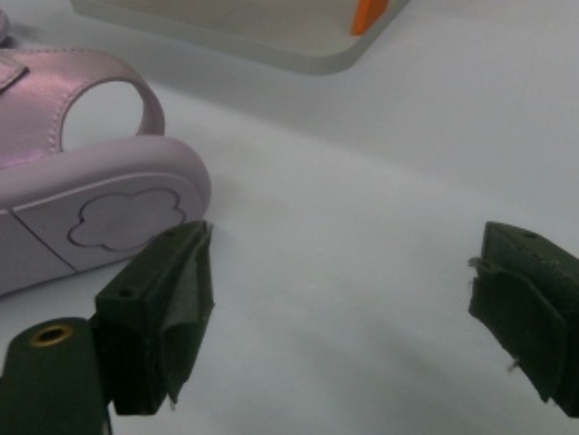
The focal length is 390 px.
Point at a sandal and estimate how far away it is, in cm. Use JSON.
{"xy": [58, 212], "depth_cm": 11.5}
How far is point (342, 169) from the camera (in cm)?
18.0
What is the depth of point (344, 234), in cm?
15.8
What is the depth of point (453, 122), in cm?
19.6
